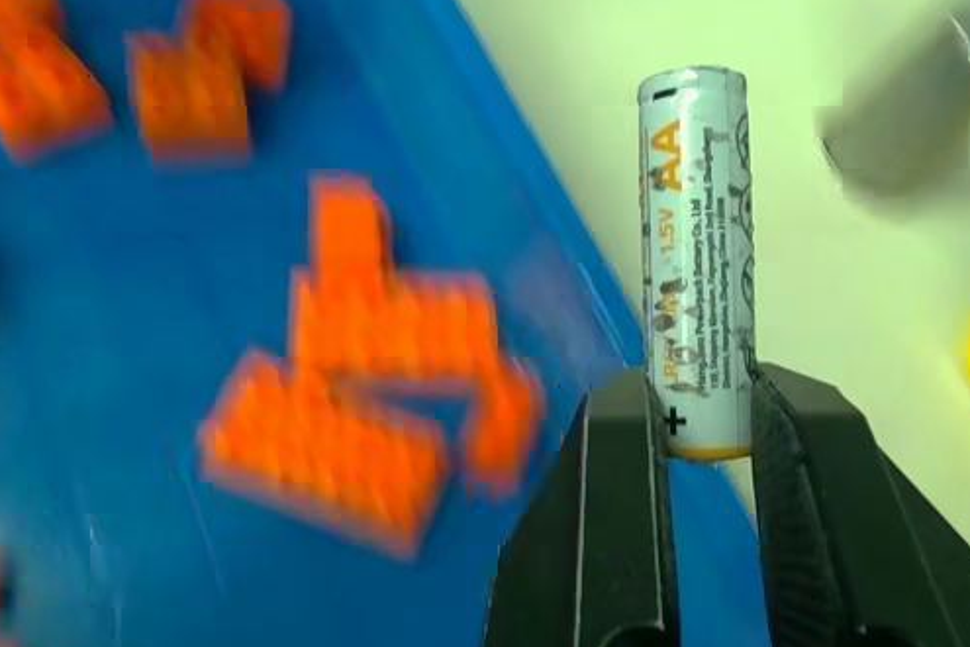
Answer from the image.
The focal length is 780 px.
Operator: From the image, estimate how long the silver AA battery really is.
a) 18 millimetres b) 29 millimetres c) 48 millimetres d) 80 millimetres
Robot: c)
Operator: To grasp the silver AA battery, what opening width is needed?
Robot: 14 millimetres.
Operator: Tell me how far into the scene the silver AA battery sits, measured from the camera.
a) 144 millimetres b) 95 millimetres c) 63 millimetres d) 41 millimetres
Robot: b)
